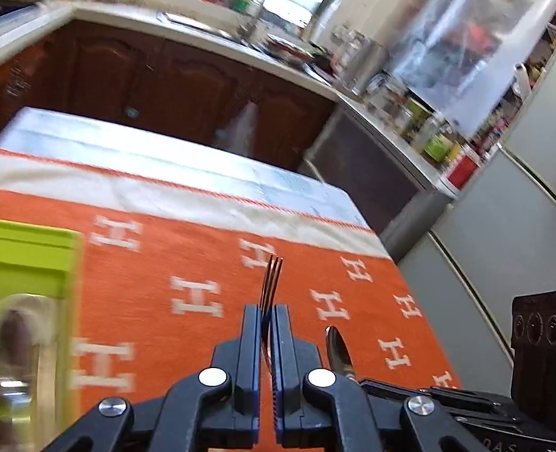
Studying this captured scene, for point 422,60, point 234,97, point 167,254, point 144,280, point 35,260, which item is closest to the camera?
point 35,260

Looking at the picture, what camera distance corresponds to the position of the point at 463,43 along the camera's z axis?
1084 mm

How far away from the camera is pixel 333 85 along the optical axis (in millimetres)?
1374

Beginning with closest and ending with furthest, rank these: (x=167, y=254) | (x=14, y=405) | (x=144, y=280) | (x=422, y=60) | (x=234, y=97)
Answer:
(x=14, y=405)
(x=144, y=280)
(x=167, y=254)
(x=234, y=97)
(x=422, y=60)

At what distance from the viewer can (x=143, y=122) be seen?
1.06 m

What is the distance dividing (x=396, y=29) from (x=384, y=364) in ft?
5.50

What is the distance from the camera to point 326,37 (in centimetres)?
157.2

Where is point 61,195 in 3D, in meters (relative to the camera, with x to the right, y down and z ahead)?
(-0.242, -0.036, 0.300)

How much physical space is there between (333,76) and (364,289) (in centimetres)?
130.8

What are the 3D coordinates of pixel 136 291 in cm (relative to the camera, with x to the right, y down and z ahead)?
(-13.0, 6.0, 27.2)

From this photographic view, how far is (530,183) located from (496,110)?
694mm

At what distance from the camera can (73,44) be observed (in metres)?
0.76

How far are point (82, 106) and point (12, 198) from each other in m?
0.87

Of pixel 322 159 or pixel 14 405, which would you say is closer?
pixel 14 405

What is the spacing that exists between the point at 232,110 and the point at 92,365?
3.649 feet

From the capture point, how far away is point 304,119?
51.02 inches

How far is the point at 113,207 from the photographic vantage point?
333 mm

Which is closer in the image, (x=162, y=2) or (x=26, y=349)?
(x=26, y=349)

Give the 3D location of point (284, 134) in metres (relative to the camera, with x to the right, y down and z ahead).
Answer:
(0.031, -0.384, 1.318)

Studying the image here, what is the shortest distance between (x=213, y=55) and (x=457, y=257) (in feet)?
3.29

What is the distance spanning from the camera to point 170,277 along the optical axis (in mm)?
305

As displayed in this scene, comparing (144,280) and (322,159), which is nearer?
(144,280)

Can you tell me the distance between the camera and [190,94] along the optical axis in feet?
3.48
